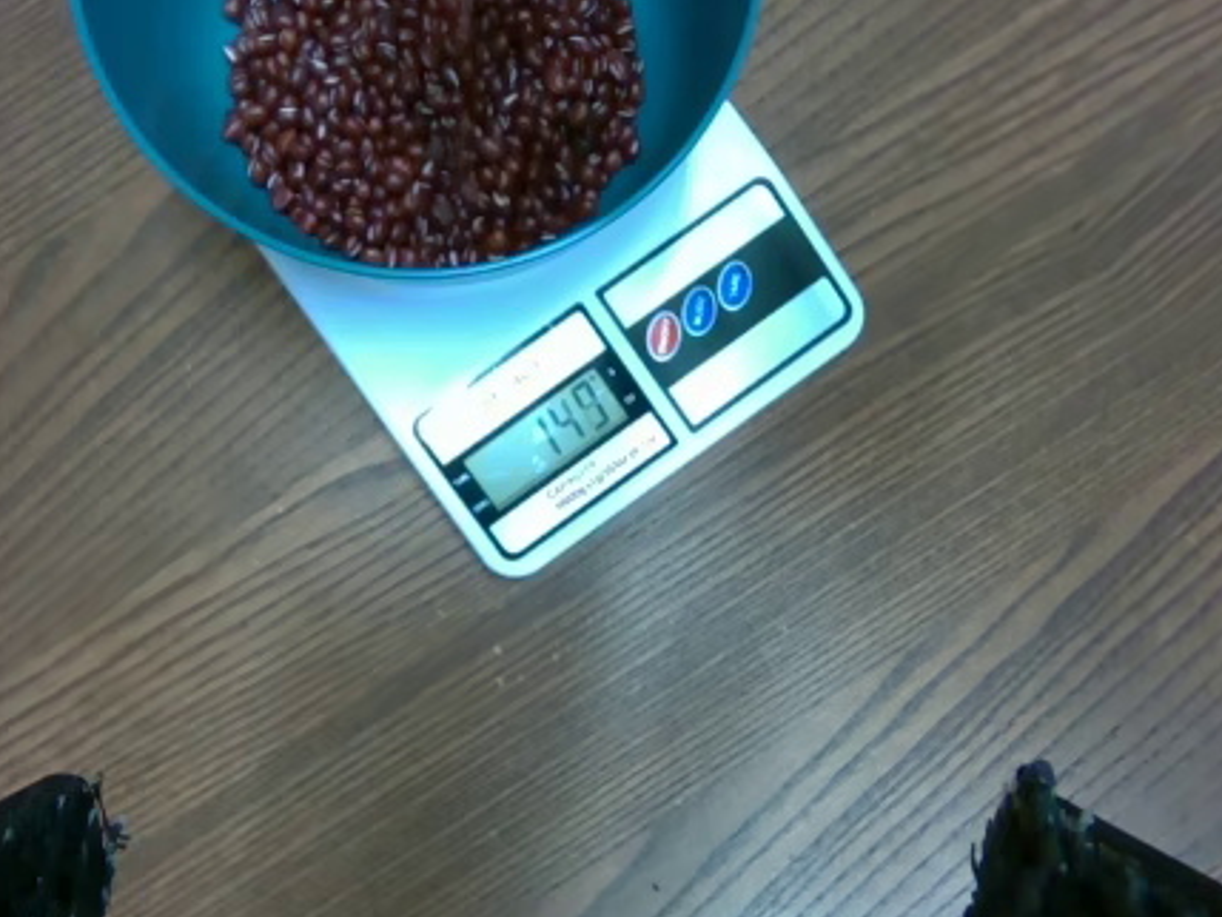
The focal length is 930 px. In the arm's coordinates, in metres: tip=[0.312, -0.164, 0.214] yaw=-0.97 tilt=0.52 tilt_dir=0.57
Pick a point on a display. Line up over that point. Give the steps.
Display: pixel (559, 431)
Where the gripper would land: (543, 643)
Gap right in the picture ≈ 0.004 m
Gap up in the picture ≈ 0.071 m
Picture right, in the arm's axes = (cos(yaw), sin(yaw)) = (cos(-0.97), sin(-0.97)) = (0.565, -0.825)
Picture up, in the arm's axes = (-sin(yaw), cos(yaw)) = (0.825, 0.565)
Move = gap right · picture right + gap up · picture up = 0.004 · (0.565, -0.825) + 0.071 · (0.825, 0.565) = (0.061, 0.037) m
Target = tip + move = (0.312, -0.164) + (0.061, 0.037) = (0.373, -0.127) m
Distance to move = √(0.061² + 0.037²) = 0.071 m
Lined up before the move (within 0.02 m)? 0.071 ≥ 0.02, so no
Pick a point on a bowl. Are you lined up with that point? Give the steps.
Bowl: pixel (160, 32)
Where the gripper would land: (543, 643)
Gap right in the picture ≈ -0.107 m
Gap up in the picture ≈ 0.171 m
Picture right, in the arm's axes = (cos(yaw), sin(yaw)) = (cos(-0.97), sin(-0.97)) = (0.565, -0.825)
Picture up, in the arm's axes = (-sin(yaw), cos(yaw)) = (0.825, 0.565)
Move = gap right · picture right + gap up · picture up = -0.107 · (0.565, -0.825) + 0.171 · (0.825, 0.565) = (0.081, 0.185) m
Target = tip + move = (0.312, -0.164) + (0.081, 0.185) = (0.393, 0.021) m
Distance to move = √(0.081² + 0.185²) = 0.202 m
Lined up (within 0.02 m)? 0.202 ≥ 0.02, so no
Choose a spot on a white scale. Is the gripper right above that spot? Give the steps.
White scale: pixel (559, 374)
Where the gripper would land: (543, 643)
Gap right in the picture ≈ 0.004 m
Gap up in the picture ≈ 0.089 m
Picture right, in the arm's axes = (cos(yaw), sin(yaw)) = (cos(-0.97), sin(-0.97)) = (0.565, -0.825)
Picture up, in the arm's axes = (-sin(yaw), cos(yaw)) = (0.825, 0.565)
Move = gap right · picture right + gap up · picture up = 0.004 · (0.565, -0.825) + 0.089 · (0.825, 0.565) = (0.076, 0.047) m
Target = tip + move = (0.312, -0.164) + (0.076, 0.047) = (0.388, -0.117) m
Distance to move = √(0.076² + 0.047²) = 0.089 m
Lined up (within 0.02 m)? 0.089 ≥ 0.02, so no
